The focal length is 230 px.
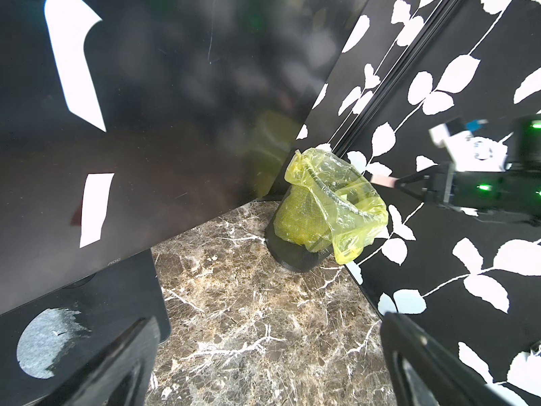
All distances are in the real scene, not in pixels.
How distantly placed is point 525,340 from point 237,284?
68.1 centimetres

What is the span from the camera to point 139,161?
0.210m

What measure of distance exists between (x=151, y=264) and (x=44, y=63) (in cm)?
41.5

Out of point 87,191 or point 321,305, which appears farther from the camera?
point 321,305

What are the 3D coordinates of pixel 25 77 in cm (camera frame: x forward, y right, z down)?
(12.1, -13.7, -6.5)

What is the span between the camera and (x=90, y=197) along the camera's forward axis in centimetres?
19.7

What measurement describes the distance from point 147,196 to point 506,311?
2.669ft

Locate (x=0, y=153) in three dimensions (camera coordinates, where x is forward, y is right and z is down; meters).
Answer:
(0.135, -0.167, -0.029)

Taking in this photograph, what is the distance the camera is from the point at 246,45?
8.17 inches

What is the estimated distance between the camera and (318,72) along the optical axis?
32.1cm

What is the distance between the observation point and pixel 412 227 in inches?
27.97

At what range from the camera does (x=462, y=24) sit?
59.7 centimetres

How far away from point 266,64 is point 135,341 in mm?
250

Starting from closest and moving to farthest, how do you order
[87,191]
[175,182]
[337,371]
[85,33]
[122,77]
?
1. [85,33]
2. [122,77]
3. [87,191]
4. [175,182]
5. [337,371]

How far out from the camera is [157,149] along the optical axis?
214mm

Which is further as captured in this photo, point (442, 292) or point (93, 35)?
point (442, 292)

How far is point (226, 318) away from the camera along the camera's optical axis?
48.5cm
